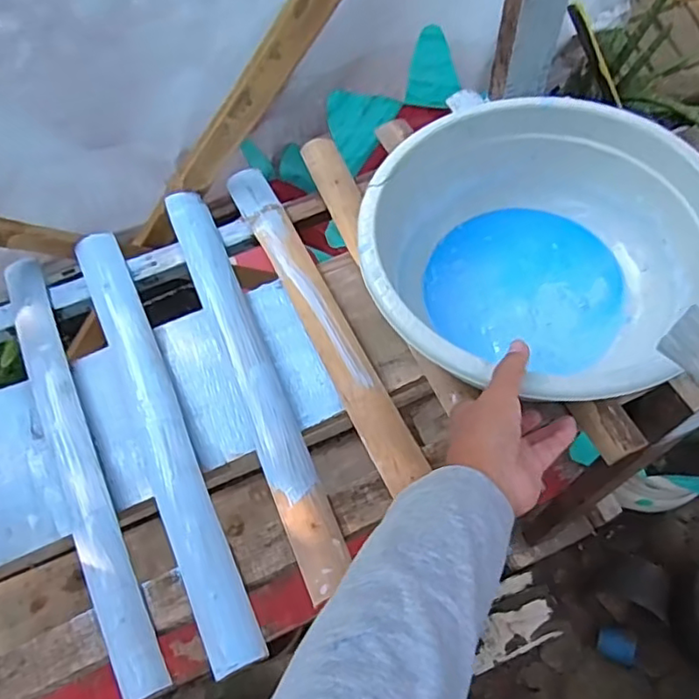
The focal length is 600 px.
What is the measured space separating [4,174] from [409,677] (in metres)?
1.091

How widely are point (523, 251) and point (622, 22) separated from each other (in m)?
0.823

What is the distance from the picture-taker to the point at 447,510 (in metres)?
0.317

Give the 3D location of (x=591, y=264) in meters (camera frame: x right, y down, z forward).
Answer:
(0.239, -0.081, 0.595)

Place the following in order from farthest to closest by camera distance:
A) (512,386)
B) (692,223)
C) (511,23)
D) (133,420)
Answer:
(511,23), (133,420), (692,223), (512,386)

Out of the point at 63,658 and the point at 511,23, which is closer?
the point at 63,658

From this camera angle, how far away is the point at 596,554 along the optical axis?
121.6 cm

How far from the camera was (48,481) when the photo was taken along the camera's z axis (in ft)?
1.836

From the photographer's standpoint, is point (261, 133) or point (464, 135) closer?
point (464, 135)

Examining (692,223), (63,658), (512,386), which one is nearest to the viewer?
(512,386)

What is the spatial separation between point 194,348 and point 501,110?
0.370 metres

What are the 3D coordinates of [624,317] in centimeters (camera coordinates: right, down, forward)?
(25.5, -2.8, 55.2)

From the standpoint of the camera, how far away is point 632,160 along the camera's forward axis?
22.00 inches

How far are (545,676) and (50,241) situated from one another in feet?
3.662

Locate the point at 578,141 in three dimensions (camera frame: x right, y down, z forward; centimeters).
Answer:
(21.5, -19.0, 57.7)

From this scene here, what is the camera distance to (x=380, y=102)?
106.5 centimetres

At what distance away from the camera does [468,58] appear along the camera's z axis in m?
1.063

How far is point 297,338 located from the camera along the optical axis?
2.025 ft

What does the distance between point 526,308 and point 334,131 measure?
59.9 centimetres

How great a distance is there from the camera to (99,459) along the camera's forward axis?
0.560 m

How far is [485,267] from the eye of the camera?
595 millimetres

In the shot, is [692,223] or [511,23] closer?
[692,223]

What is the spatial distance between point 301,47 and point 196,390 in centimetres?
34.3
